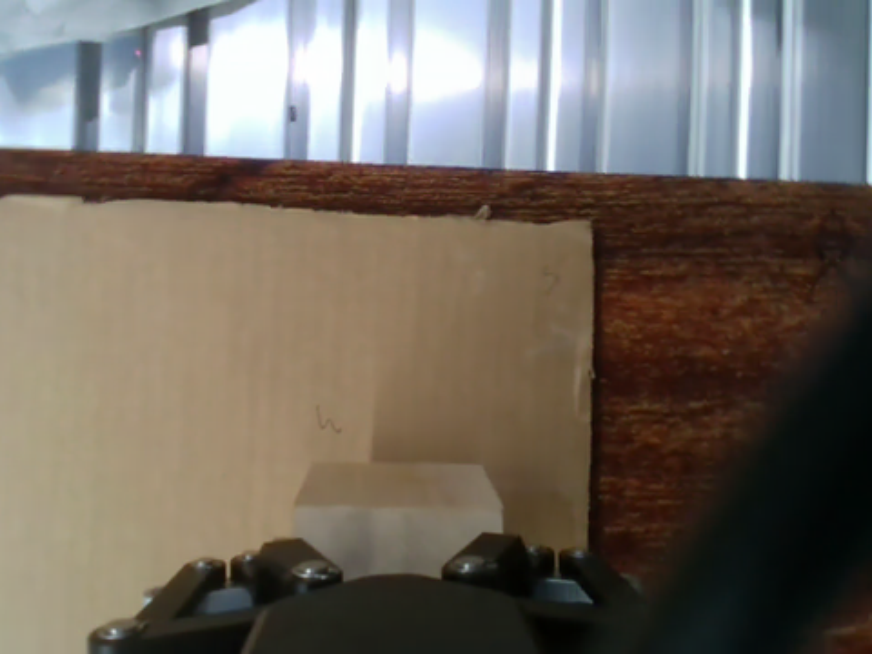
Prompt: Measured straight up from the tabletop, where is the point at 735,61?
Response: About 0.0 centimeters

